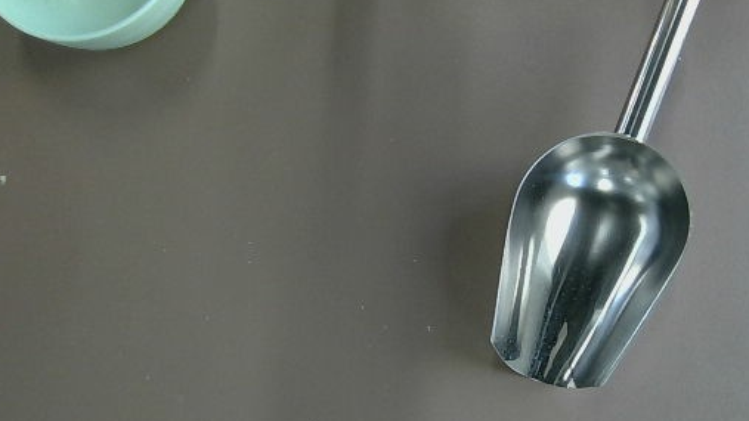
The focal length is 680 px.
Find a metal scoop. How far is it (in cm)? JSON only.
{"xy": [599, 225], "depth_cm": 39.9}
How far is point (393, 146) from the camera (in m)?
0.433
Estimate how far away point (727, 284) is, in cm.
41.4
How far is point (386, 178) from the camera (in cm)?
43.2
